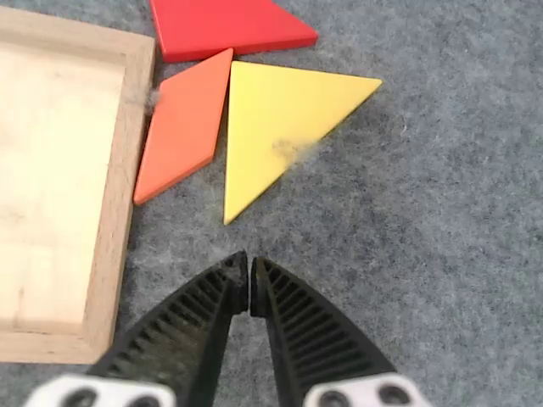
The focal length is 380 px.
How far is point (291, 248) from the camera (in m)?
0.16
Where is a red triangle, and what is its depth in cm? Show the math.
Location: (225, 25)
Endpoints: (156, 31), (315, 31)
Size in pixels = 315 − 156 = 159 px
Actual size ≈ 6.8 cm
Depth = focal length × actual size / size in pixels = 380 × 6.8 / 159 = 16.3 cm
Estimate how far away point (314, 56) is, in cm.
17.4
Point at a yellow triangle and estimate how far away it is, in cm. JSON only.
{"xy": [271, 119], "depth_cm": 15.7}
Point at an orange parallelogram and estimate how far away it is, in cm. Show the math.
Location: (185, 123)
Endpoints: (151, 119), (217, 135)
Size in pixels = √((217 − 151)² + (135 − 119)²) = 68 px
Actual size ≈ 2.5 cm
Depth = focal length × actual size / size in pixels = 380 × 2.5 / 68 = 14.0 cm
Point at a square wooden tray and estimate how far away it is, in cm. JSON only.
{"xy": [51, 170], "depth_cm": 13.8}
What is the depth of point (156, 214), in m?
0.15
